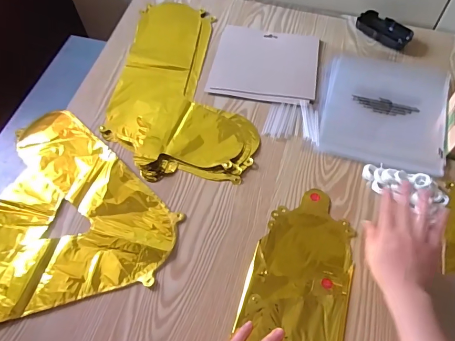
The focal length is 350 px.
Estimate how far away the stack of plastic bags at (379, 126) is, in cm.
62.3
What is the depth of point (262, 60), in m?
0.671
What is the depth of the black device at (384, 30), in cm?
69.7
